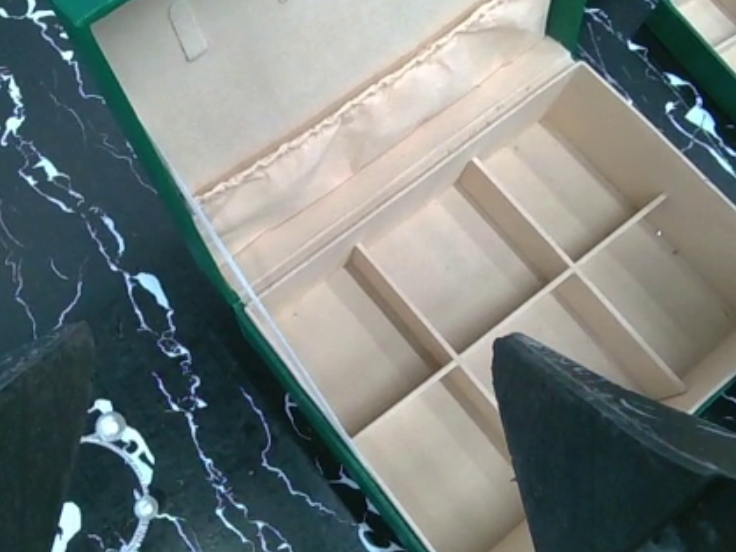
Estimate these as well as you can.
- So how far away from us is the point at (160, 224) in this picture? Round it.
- Roughly 0.39 metres.
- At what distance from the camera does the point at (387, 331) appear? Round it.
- Roughly 0.38 metres.
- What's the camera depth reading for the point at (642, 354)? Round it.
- Roughly 0.36 metres.
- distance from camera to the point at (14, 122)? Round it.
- Roughly 0.40 metres.
